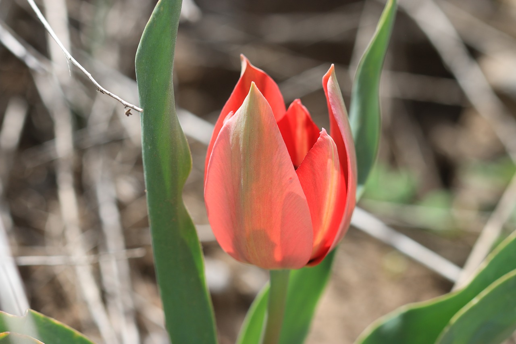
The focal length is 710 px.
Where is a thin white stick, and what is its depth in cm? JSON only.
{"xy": [79, 261], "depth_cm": 26.5}
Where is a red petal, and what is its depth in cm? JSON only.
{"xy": [342, 145], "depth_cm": 17.6}
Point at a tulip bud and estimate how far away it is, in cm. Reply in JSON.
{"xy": [278, 175], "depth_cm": 16.2}
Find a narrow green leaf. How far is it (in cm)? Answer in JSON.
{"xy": [304, 300], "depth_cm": 21.5}
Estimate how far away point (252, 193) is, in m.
0.164
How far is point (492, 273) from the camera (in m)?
0.188
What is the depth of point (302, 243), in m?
0.170
